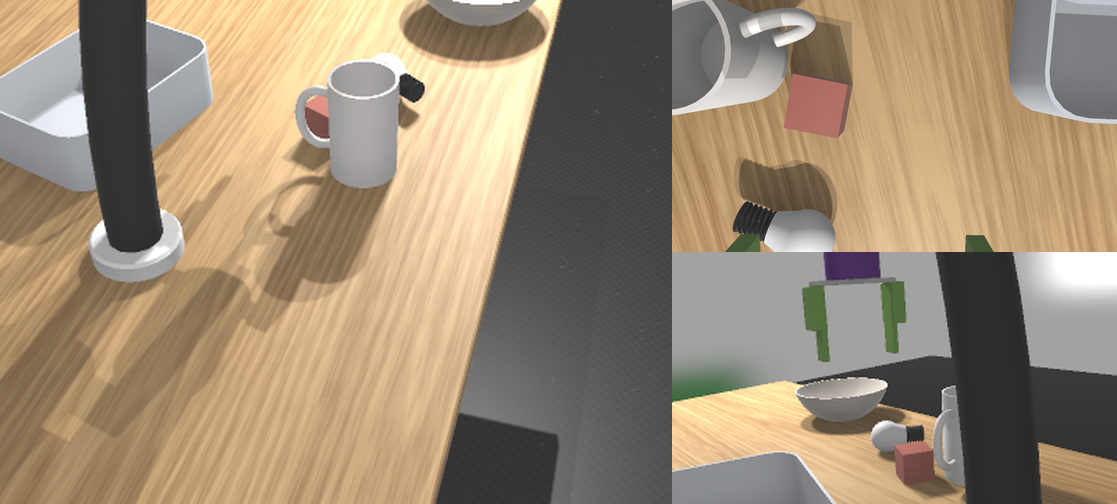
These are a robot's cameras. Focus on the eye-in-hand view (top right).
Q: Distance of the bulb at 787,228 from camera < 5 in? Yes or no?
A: No.
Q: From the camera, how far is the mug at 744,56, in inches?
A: 8.1 in.
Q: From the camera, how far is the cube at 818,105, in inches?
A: 10.3 in.
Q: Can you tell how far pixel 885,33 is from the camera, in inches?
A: 11.6 in.
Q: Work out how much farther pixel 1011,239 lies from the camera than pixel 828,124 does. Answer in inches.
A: 2.2 in.
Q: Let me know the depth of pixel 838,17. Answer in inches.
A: 11.6 in.
